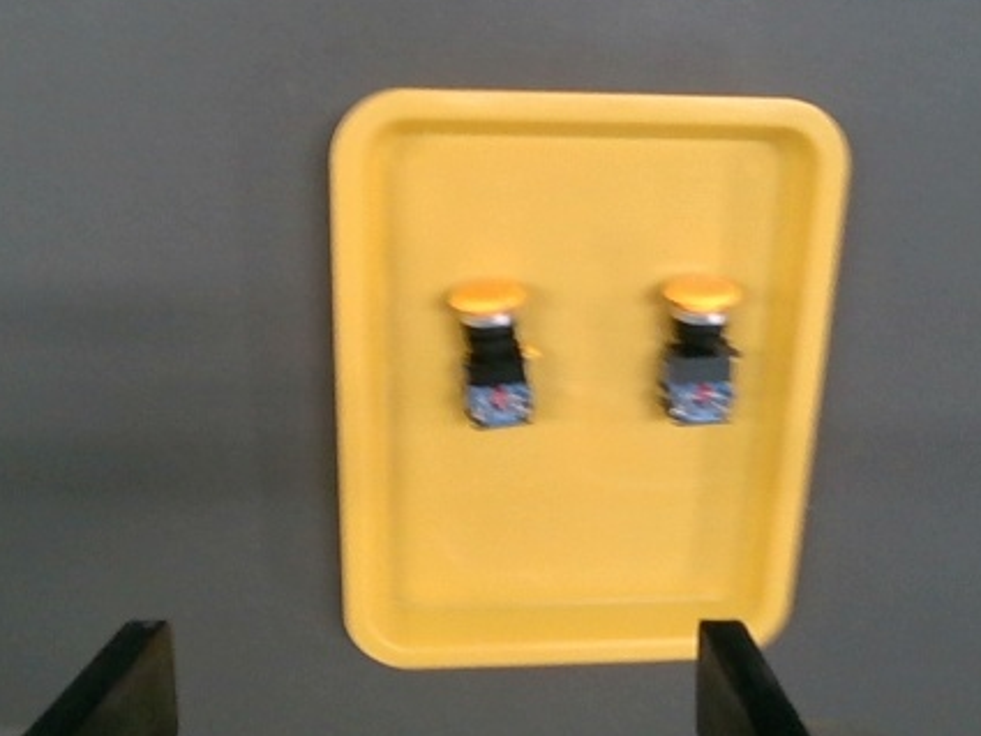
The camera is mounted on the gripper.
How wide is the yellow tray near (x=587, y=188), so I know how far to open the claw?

It's about 27.4 cm across.

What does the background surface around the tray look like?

It is a plain, dark grey surface.

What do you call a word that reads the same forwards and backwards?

A palindrome

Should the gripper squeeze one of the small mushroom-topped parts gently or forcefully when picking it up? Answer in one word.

Gently

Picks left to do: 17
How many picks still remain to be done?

17 picks

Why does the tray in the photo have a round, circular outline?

It doesn't; it's rectangular with rounded corners.

